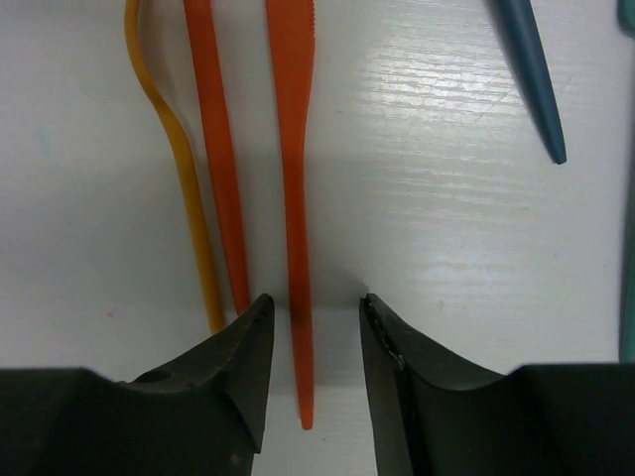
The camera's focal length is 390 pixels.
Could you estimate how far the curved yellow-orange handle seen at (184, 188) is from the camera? 0.131 meters
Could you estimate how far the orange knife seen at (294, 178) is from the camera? 0.130 meters
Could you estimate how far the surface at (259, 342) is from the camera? 0.105 meters
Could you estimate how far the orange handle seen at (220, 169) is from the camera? 0.127 meters
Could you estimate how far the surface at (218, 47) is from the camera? 0.116 meters
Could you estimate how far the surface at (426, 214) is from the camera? 0.136 meters
